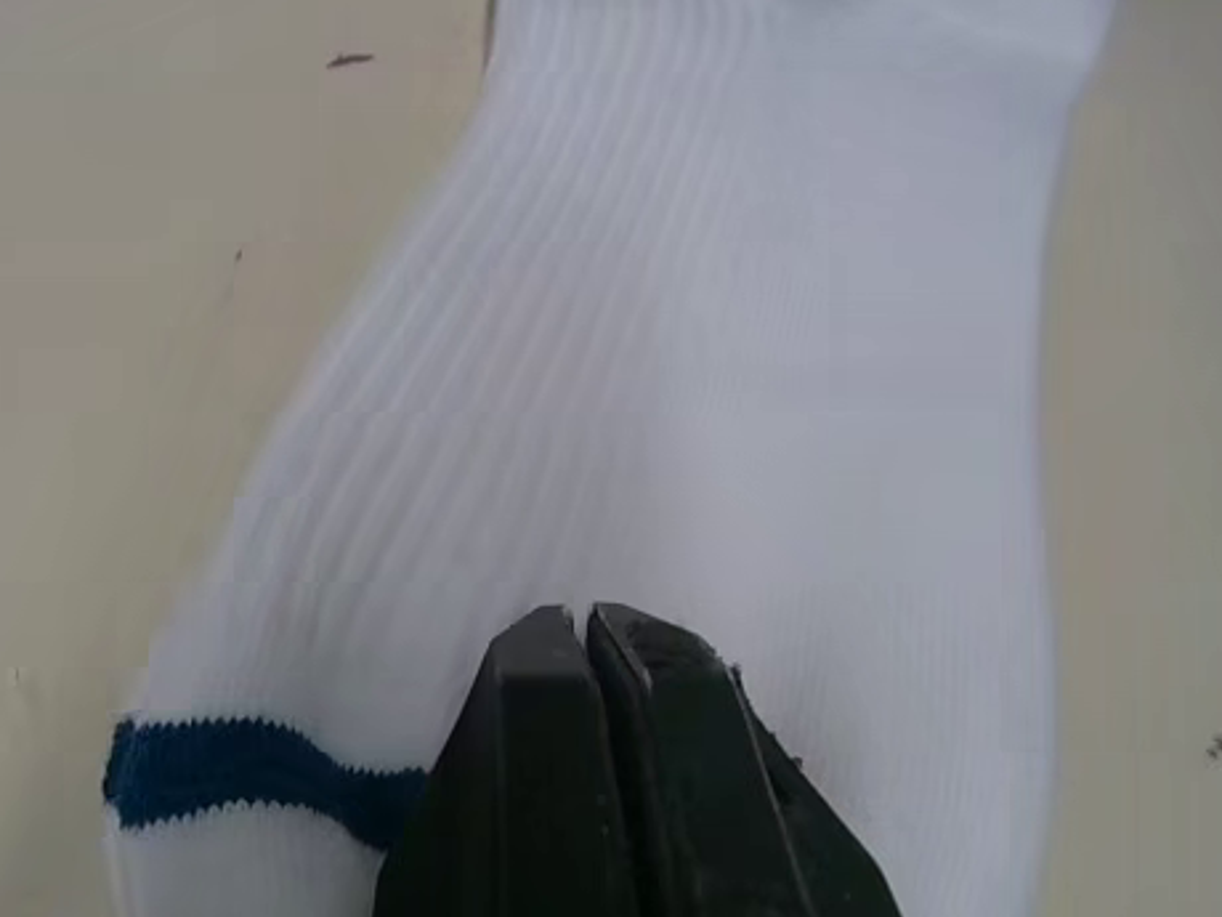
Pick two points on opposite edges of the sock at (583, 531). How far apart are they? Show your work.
True span ≈ 8.7 cm
Opposite edges: (238, 507), (1043, 565)
Span in pixels = sqrt((1043 - 238)^2 + (565 - 507)^2) = 807 px
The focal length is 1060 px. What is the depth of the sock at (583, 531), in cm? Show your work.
Distance from the camera = focal length * true span / span in pixels = 1060 * 8.7 / 807 = 11.4 cm
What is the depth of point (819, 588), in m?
0.105
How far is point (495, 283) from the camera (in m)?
0.124
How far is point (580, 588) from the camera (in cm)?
10.3
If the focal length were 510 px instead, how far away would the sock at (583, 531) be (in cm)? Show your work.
Distance from the camera = focal length * true span / span in pixels = 510 * 8.7 / 807 = 5.5 cm
